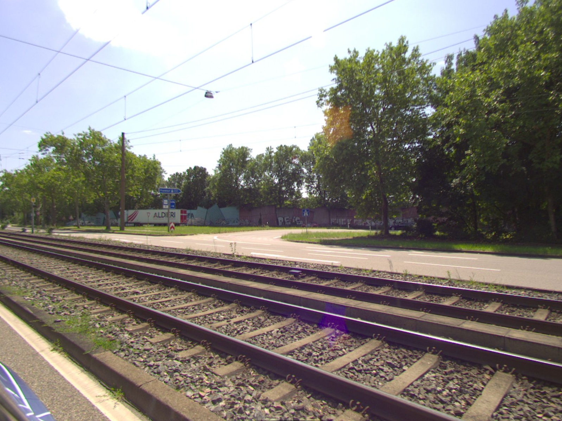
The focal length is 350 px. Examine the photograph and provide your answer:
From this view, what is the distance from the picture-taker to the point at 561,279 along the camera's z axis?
25.8 ft

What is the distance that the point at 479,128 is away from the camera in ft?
60.2

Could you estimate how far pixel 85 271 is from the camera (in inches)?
392

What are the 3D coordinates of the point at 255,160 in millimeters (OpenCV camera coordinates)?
(-5666, -11144, 79655)

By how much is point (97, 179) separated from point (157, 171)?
8894 mm

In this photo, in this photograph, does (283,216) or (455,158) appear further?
(283,216)

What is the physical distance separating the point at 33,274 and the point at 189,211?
71.0 metres

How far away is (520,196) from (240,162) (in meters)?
60.4

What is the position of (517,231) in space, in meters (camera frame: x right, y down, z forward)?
(15.83, 1.38, 22.94)

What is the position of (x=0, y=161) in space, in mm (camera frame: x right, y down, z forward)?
(-26742, -4581, 34446)

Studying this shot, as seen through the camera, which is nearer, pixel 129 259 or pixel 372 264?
pixel 372 264

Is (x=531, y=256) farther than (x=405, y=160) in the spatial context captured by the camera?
No

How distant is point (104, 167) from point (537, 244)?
5064 centimetres

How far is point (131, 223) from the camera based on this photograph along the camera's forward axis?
264 feet

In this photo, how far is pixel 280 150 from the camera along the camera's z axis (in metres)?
74.5

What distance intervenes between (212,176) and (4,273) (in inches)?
2845

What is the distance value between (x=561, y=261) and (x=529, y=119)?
31.1ft

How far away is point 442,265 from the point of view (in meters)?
10.5

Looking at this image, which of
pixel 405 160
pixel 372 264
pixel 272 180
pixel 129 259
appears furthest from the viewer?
pixel 272 180

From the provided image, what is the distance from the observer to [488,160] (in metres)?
19.3

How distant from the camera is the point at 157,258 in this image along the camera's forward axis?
43.7ft

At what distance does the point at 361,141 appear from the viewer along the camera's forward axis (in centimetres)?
2627

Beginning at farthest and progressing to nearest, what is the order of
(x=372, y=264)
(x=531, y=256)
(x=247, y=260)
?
(x=531, y=256) > (x=247, y=260) > (x=372, y=264)
